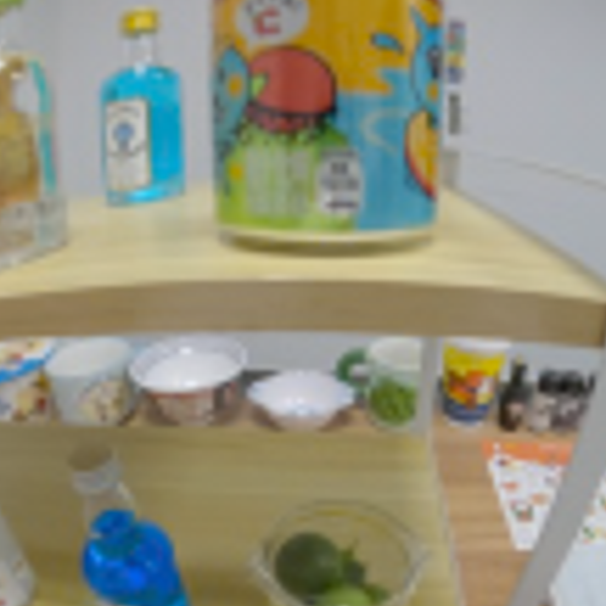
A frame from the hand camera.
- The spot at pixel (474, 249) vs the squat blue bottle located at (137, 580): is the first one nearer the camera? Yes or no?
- Yes
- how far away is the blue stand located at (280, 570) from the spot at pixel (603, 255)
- No blue stand in view
